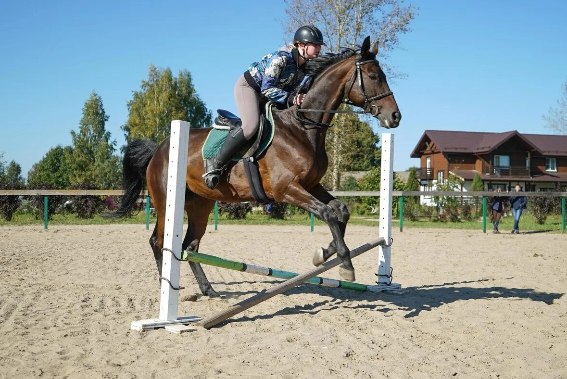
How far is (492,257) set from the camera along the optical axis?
10340mm

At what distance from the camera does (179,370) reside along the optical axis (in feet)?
11.2

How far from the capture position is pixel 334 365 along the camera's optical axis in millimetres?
3592

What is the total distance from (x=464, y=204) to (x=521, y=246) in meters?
12.4

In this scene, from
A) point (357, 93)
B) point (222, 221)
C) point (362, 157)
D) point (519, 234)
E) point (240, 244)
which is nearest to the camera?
point (357, 93)

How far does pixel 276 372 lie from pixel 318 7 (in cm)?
2388

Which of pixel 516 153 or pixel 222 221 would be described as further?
pixel 516 153

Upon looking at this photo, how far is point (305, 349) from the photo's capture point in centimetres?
394

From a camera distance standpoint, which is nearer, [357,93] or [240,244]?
[357,93]

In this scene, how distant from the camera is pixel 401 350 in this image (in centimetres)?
400

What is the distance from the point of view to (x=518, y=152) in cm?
4753

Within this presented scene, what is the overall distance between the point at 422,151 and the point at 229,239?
144 ft

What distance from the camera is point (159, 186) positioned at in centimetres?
621

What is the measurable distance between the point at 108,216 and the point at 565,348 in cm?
586

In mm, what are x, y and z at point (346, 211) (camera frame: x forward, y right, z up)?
(5043, 648, -228)

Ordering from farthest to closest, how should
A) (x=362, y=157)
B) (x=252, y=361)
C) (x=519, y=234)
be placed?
(x=362, y=157) → (x=519, y=234) → (x=252, y=361)

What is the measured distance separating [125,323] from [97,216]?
1842cm

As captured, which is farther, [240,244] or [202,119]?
[202,119]

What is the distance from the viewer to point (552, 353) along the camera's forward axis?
13.3 feet

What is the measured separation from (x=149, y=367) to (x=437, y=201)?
78.2 feet

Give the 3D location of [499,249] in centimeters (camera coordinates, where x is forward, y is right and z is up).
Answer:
(1168, 512, -143)

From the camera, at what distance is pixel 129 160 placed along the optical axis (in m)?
7.03

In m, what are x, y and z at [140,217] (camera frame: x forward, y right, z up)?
(20.46, -5.90, -1.14)
